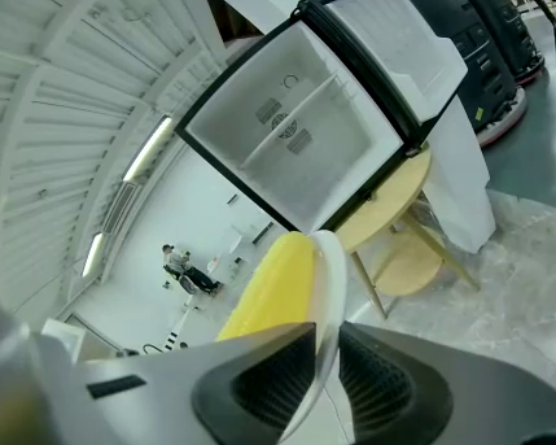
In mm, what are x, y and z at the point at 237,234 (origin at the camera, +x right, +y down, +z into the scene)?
(-862, 244, 4281)

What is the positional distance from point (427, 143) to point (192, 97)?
4063 mm

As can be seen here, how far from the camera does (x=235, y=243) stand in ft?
14.043

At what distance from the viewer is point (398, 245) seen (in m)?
0.838

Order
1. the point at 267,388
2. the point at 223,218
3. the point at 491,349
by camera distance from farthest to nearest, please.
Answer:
the point at 223,218, the point at 491,349, the point at 267,388

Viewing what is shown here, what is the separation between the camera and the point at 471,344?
1.507ft

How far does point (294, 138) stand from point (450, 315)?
102.7 cm

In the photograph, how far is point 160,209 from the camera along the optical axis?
428.8cm

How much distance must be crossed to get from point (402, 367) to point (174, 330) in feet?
9.875

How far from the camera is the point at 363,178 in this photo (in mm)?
498

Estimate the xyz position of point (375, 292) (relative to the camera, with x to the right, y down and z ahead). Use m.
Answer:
(0.456, 0.341, 0.822)

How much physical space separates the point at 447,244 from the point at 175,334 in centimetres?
300.2

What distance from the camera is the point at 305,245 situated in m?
0.148

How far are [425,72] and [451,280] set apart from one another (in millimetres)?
942

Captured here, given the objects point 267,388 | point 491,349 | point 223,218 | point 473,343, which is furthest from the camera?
point 223,218

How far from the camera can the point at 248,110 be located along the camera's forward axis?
0.628 metres

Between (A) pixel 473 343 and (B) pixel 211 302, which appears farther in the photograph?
(B) pixel 211 302

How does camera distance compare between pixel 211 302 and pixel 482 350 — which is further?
pixel 211 302

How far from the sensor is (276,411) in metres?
0.071

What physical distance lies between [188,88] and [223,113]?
357.0 cm

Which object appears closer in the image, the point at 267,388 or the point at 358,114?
the point at 267,388

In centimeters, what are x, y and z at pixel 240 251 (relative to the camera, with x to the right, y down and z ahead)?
(-75.7, 56.1, 397.1)

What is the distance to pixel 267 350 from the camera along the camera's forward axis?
0.240 feet
